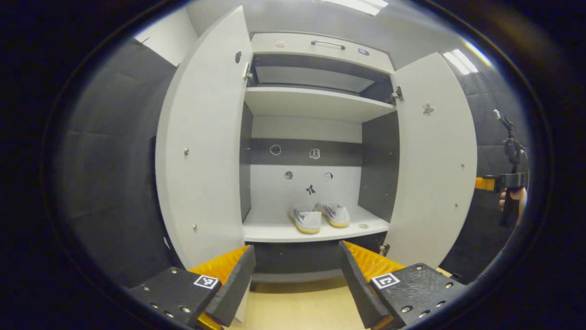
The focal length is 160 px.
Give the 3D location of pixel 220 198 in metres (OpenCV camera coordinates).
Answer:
(-0.136, 0.070, 0.268)

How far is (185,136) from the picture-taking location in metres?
0.14

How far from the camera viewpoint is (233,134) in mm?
353

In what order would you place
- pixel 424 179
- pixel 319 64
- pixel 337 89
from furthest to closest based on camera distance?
1. pixel 337 89
2. pixel 319 64
3. pixel 424 179

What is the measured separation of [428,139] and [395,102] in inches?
8.65

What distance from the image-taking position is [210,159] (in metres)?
0.23

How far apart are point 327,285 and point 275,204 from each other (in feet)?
1.73

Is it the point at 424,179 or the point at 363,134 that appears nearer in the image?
the point at 424,179

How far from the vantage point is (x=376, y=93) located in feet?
1.77

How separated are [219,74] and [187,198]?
0.732 feet

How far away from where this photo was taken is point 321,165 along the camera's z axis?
2.360 feet

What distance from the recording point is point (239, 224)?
394 millimetres

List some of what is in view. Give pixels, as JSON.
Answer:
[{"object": "drawer", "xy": [320, 47]}]

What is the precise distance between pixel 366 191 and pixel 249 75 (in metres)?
0.69

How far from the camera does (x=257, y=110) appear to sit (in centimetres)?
61.1

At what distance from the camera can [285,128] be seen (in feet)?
2.29

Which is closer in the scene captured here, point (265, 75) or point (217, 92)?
point (217, 92)

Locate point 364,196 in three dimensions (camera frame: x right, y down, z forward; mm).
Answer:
(335, 168, 667)
